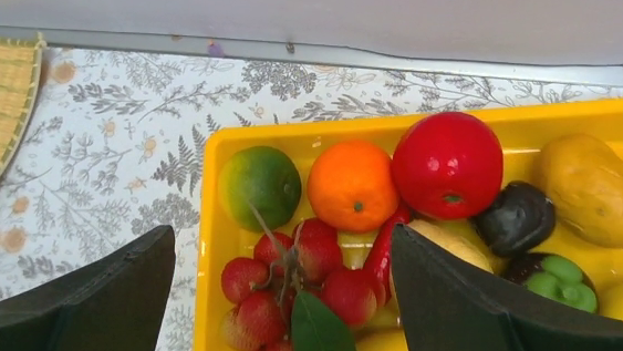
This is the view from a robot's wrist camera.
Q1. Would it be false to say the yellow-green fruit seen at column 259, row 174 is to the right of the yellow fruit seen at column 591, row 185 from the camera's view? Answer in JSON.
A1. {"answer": "yes"}

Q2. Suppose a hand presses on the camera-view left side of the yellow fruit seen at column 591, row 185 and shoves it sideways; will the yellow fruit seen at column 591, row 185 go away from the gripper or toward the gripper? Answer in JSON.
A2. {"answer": "away from the gripper"}

